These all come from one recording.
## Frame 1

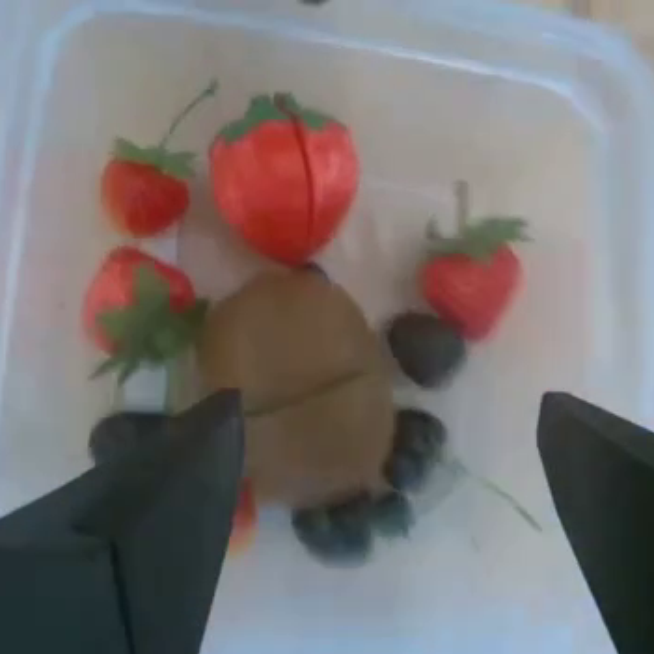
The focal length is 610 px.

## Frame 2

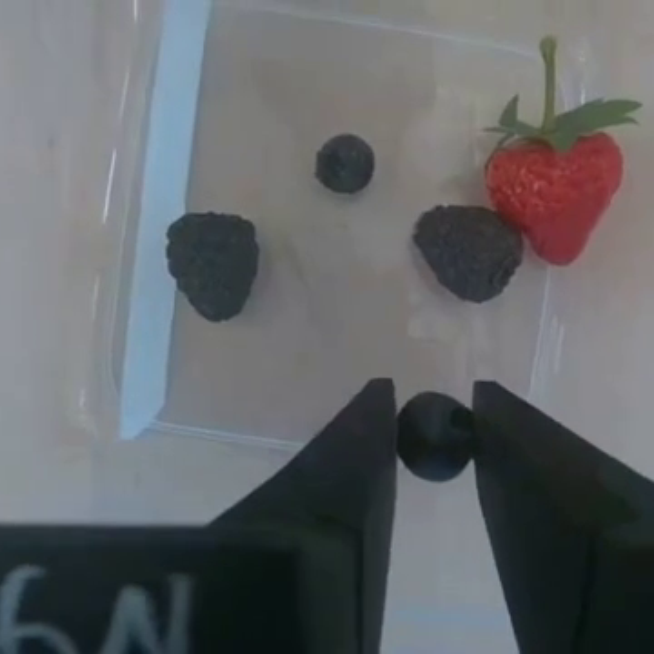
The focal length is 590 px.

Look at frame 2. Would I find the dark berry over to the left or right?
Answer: left
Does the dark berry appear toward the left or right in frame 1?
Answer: right
